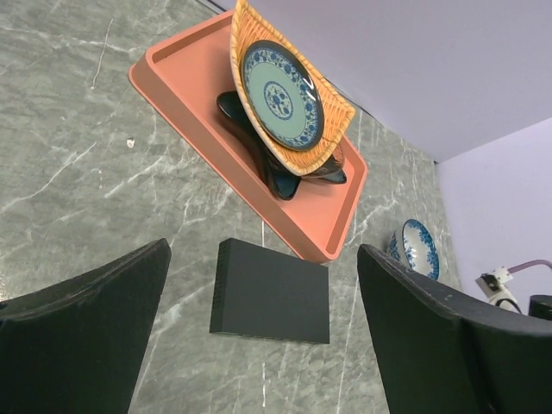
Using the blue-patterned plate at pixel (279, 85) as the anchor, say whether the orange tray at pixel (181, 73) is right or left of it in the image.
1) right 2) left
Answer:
2
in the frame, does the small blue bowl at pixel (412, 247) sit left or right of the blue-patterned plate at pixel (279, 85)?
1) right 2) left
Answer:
1
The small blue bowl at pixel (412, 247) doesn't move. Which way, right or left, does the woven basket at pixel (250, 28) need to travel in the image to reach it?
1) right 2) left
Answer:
1
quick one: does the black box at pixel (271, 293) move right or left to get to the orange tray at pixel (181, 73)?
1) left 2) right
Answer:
1
